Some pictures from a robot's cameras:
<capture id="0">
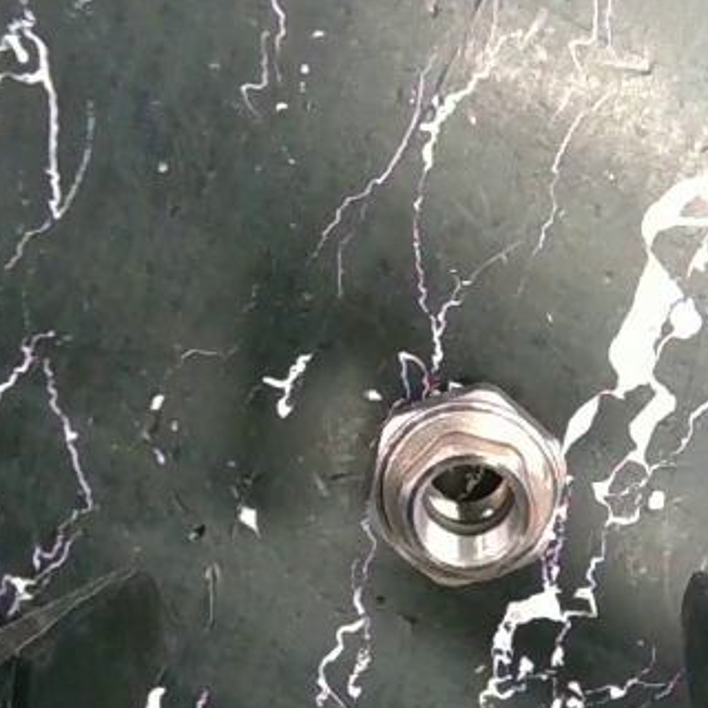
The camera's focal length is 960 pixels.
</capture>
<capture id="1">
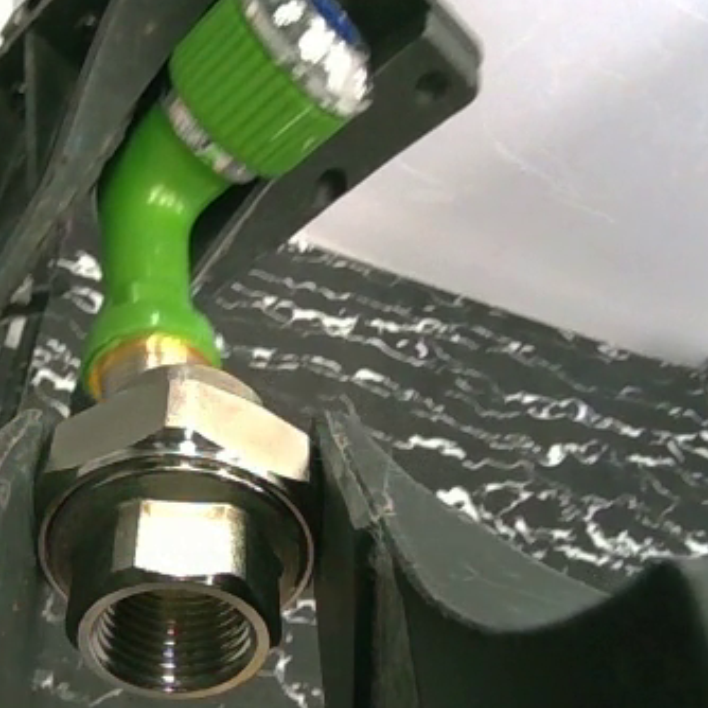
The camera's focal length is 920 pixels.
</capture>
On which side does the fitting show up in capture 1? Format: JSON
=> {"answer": "left"}
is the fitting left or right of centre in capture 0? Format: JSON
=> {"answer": "right"}
